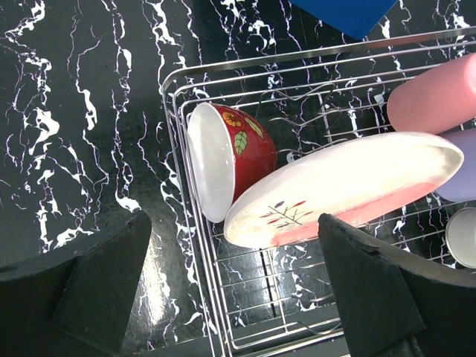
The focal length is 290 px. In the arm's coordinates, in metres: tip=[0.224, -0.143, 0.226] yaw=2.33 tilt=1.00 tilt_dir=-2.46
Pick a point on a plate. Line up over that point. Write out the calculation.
Plate: at (358, 180)
Going straight down, the gripper lands at: (223, 218)
Gap right in the picture: about 0.106 m
Gap up in the picture: about 0.032 m
Picture right, in the arm's axes = (cos(yaw), sin(yaw)) = (cos(2.33), sin(2.33)) = (-0.688, 0.725)
Picture up, in the arm's axes = (-sin(yaw), cos(yaw)) = (-0.725, -0.688)
Move = gap right * picture right + gap up * picture up = 0.106 * (-0.688, 0.725) + 0.032 * (-0.725, -0.688) = (-0.096, 0.055) m
New position = tip + move = (0.224, -0.143) + (-0.096, 0.055) = (0.128, -0.088) m
Distance to move = sqrt((-0.096)^2 + 0.055^2) = 0.111 m
Lined up already (within 0.02 m)? 0.111 >= 0.02, so no
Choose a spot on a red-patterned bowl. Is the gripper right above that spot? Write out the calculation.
Red-patterned bowl: at (232, 149)
Going straight down, the gripper lands at: (223, 218)
Gap right in the picture: about 0.006 m
Gap up in the picture: about 0.055 m
Picture right, in the arm's axes = (cos(yaw), sin(yaw)) = (cos(2.33), sin(2.33)) = (-0.688, 0.725)
Picture up, in the arm's axes = (-sin(yaw), cos(yaw)) = (-0.725, -0.688)
Move = gap right * picture right + gap up * picture up = 0.006 * (-0.688, 0.725) + 0.055 * (-0.725, -0.688) = (-0.044, -0.033) m
New position = tip + move = (0.224, -0.143) + (-0.044, -0.033) = (0.180, -0.176) m
Distance to move = sqrt((-0.044)^2 + (-0.033)^2) = 0.055 m
Lined up (within 0.02 m)? 0.055 >= 0.02, so no
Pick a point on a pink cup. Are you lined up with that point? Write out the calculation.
Pink cup: at (435, 102)
Going straight down, the gripper lands at: (223, 218)
Gap right in the picture: about 0.227 m
Gap up in the picture: about 0.127 m
Picture right, in the arm's axes = (cos(yaw), sin(yaw)) = (cos(2.33), sin(2.33)) = (-0.688, 0.725)
Picture up, in the arm's axes = (-sin(yaw), cos(yaw)) = (-0.725, -0.688)
Move = gap right * picture right + gap up * picture up = 0.227 * (-0.688, 0.725) + 0.127 * (-0.725, -0.688) = (-0.248, 0.077) m
New position = tip + move = (0.224, -0.143) + (-0.248, 0.077) = (-0.024, -0.066) m
Distance to move = sqrt((-0.248)^2 + 0.077^2) = 0.260 m
Lined up (within 0.02 m)? 0.260 >= 0.02, so no
